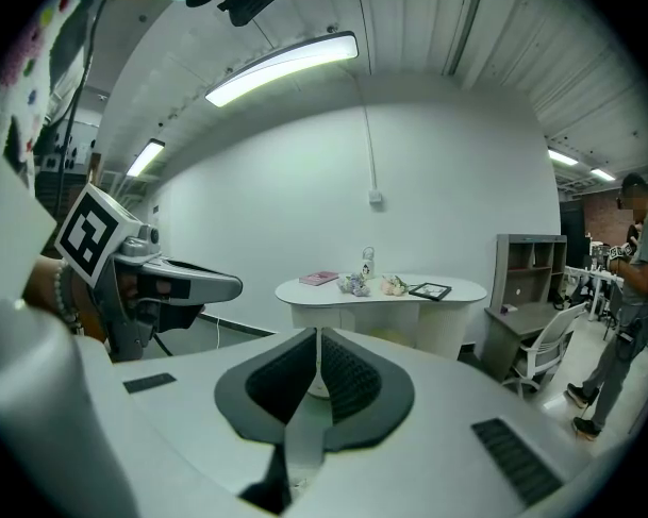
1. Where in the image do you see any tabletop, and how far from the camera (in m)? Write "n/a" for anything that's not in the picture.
(468, 289), 0.66m
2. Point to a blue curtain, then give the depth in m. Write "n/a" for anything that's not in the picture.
n/a
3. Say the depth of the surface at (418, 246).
1.08m
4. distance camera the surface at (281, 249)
1.40m
